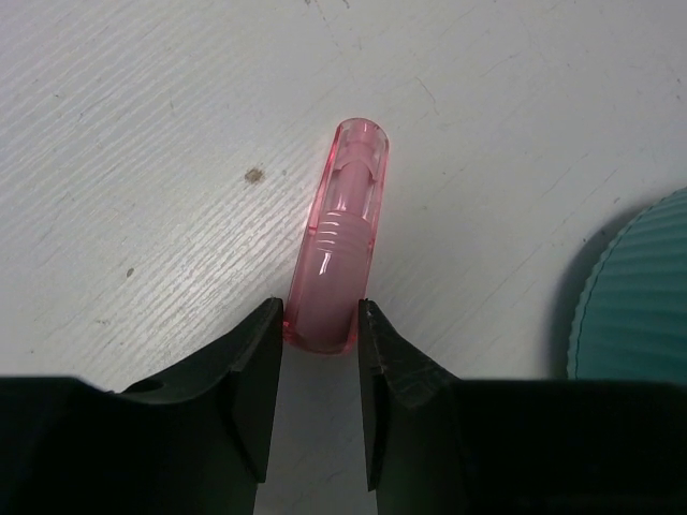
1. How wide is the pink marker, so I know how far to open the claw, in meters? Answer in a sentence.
I'd put it at 0.025 m.
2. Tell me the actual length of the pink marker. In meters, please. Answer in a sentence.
It measures roughly 0.086 m.
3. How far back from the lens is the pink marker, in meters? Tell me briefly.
Somewhere near 0.148 m.
